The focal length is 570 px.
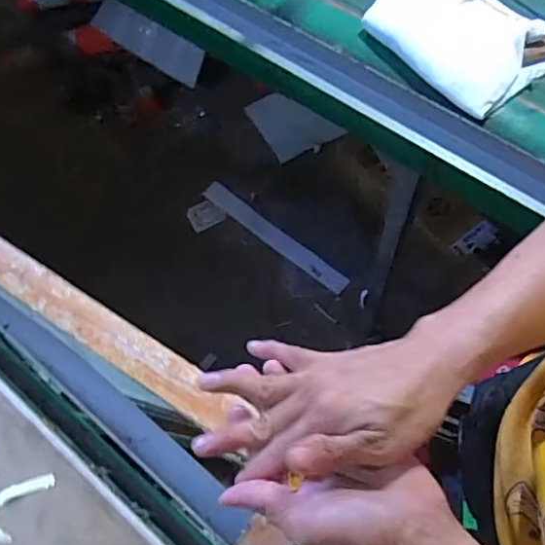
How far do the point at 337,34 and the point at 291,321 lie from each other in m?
0.85

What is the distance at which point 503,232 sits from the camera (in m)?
1.43

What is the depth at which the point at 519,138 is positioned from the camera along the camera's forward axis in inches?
27.51

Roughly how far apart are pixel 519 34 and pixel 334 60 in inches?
9.25

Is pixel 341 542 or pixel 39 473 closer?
pixel 341 542

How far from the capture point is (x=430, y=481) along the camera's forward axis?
347 mm

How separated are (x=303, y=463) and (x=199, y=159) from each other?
1.59 meters

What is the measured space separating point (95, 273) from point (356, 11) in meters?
0.95

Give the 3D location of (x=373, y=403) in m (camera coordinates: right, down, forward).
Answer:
(0.062, 0.081, 0.343)

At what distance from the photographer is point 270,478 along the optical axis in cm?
36.2

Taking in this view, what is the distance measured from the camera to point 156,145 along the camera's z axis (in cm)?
180.3

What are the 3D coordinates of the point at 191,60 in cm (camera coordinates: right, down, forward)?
(-23.6, -61.7, 172.2)

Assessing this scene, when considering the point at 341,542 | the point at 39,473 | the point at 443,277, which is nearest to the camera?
the point at 341,542

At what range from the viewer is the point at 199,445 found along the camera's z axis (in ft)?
1.25

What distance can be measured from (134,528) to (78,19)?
168.4cm

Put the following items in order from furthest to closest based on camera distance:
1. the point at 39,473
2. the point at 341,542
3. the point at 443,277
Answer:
the point at 443,277
the point at 39,473
the point at 341,542

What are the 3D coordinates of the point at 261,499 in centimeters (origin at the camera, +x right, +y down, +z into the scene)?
(-0.6, 14.0, 34.0)

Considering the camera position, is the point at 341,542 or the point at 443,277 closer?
the point at 341,542

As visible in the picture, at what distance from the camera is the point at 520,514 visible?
15.97 inches

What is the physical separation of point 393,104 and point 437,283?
0.95 meters

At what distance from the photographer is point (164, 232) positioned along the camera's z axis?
5.377 feet

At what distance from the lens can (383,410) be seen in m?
0.34
